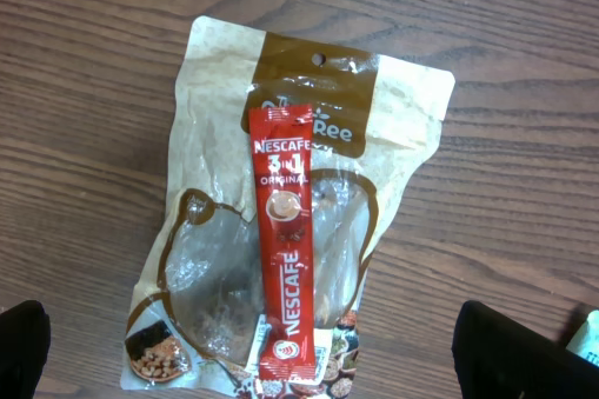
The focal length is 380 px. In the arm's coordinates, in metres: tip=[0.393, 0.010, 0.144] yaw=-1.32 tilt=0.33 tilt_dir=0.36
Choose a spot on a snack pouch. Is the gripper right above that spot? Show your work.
Snack pouch: pixel (375, 97)
Going straight down, the gripper lands at: (251, 220)
Gap right in the picture: about 0.070 m
Gap up in the picture: about 0.070 m
Picture right, in the arm's axes = (cos(yaw), sin(yaw)) = (cos(-1.32), sin(-1.32)) = (0.248, -0.969)
Picture up, in the arm's axes = (-sin(yaw), cos(yaw)) = (0.969, 0.248)
Move = gap right * picture right + gap up * picture up = 0.070 * (0.248, -0.969) + 0.070 * (0.969, 0.248) = (0.085, -0.050) m
Goal = tip + move = (0.393, 0.010) + (0.085, -0.050) = (0.478, -0.040) m
Length of the move = sqrt(0.085^2 + (-0.050)^2) = 0.099 m
Lined up (within 0.02 m)? 0.099 >= 0.02, so no
